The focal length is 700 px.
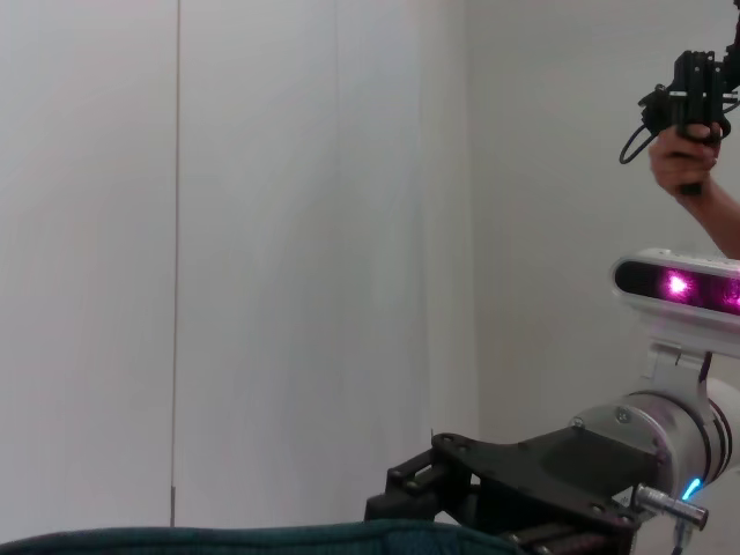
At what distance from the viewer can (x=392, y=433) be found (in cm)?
110.0

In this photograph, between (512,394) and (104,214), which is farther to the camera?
(512,394)

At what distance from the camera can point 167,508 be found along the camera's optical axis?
0.610m

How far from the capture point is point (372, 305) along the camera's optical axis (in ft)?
3.504

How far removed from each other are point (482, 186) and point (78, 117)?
4.068 ft

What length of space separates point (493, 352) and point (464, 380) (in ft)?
0.495

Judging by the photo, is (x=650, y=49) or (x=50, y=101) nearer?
(x=50, y=101)

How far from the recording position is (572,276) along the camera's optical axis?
1.563 meters

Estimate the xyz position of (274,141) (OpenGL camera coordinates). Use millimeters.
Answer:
(-103, 164, -827)

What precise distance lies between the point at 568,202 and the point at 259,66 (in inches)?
38.24

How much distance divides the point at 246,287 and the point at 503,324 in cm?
98.3

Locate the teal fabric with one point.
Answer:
(230, 539)

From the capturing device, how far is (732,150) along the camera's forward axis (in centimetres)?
146.3

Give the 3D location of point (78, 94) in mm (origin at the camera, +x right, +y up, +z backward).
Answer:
(-220, 145, -551)

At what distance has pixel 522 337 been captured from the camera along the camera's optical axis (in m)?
1.598

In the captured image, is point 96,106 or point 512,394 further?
point 512,394

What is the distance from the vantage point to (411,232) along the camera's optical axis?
125.5cm

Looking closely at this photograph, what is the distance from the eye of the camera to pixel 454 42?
5.363 feet
